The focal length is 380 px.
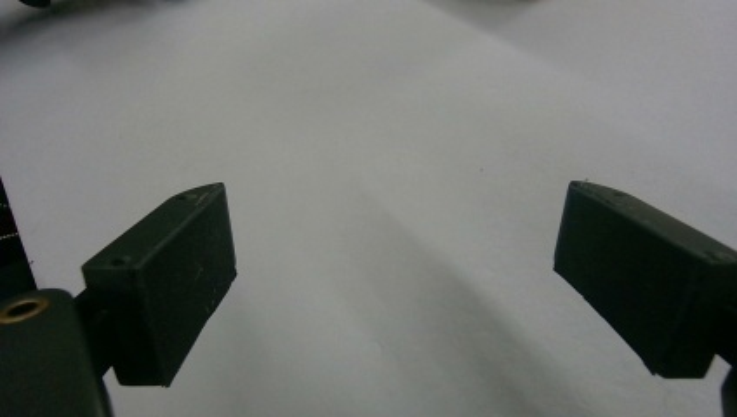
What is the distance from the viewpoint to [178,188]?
0.639 ft

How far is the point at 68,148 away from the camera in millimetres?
226

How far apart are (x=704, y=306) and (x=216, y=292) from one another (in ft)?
0.312

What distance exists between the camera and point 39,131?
0.782 ft

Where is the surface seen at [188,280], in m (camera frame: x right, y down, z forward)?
(-0.036, 0.015, 0.076)

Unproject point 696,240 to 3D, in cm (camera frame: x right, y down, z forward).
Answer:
(5.9, 0.6, 6.7)

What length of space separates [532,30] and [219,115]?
185 mm

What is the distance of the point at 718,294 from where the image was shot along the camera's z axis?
0.062 meters

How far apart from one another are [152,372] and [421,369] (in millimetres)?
89

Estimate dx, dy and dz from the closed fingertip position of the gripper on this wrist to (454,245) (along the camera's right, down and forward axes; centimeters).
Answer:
(2.6, 0.9, 4.0)

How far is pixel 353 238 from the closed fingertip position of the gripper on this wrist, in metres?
0.053

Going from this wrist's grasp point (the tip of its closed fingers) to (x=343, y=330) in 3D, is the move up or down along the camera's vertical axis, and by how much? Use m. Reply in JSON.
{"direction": "down", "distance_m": 0.040}

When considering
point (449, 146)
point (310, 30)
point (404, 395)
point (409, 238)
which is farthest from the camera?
point (310, 30)

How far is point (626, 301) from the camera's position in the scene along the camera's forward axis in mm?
78

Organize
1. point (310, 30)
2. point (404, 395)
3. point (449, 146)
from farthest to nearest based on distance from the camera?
point (310, 30), point (449, 146), point (404, 395)

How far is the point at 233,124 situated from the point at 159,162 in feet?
0.149

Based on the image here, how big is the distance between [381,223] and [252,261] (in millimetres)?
59

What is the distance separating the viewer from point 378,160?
182 millimetres

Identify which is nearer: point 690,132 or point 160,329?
point 160,329

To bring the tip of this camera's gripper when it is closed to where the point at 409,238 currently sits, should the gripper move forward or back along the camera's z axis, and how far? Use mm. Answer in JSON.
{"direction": "forward", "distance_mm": 45}

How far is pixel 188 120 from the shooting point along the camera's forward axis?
22.1 cm

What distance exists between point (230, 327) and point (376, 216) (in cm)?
7.5

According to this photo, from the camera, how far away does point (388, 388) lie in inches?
5.11

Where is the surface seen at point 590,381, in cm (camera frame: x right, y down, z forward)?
(7.1, 5.6, 12.0)

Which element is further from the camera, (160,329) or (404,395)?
(404,395)

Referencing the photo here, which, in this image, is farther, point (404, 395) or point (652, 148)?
point (652, 148)

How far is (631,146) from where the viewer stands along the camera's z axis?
162 millimetres
